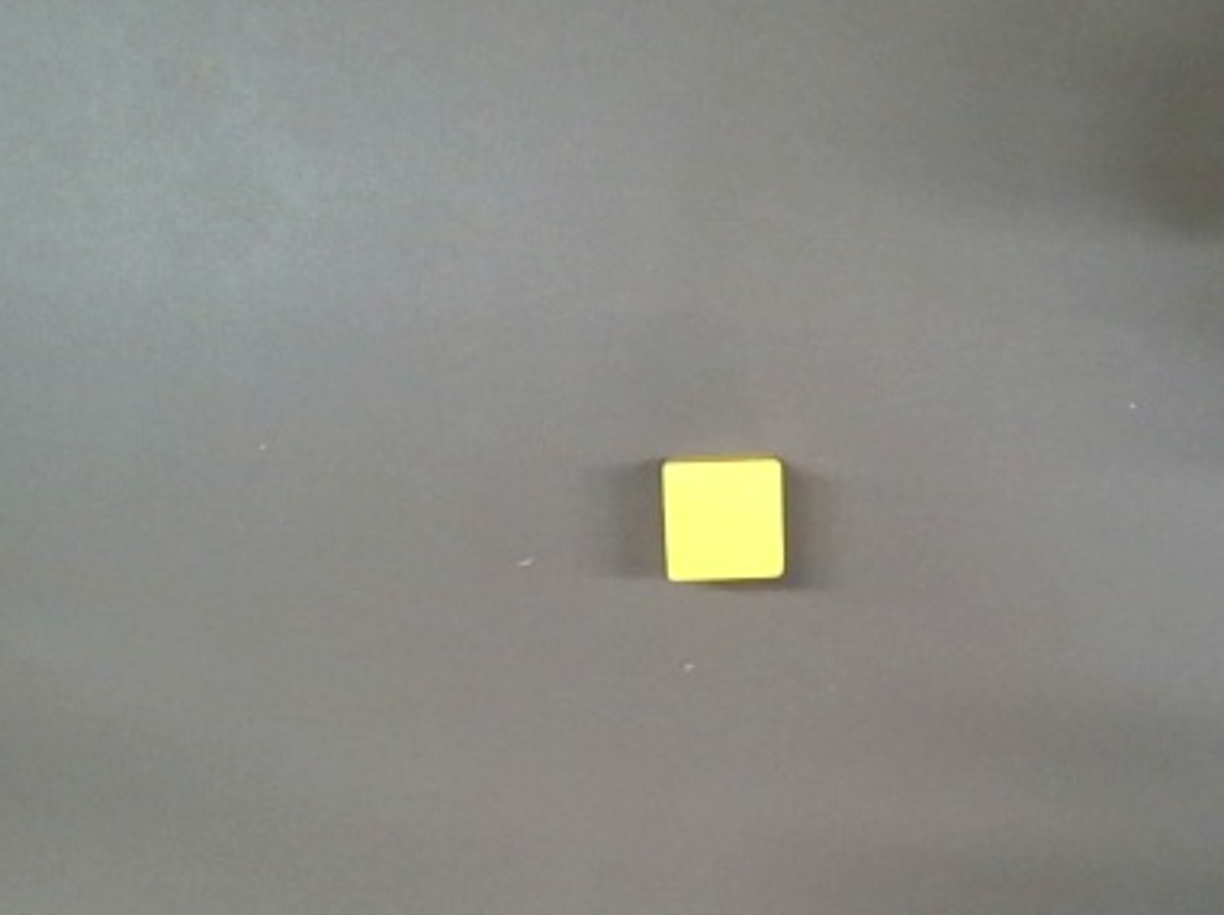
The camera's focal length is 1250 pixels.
Question: Measure the width of the yellow block from the image.
Answer: 48 millimetres wide.

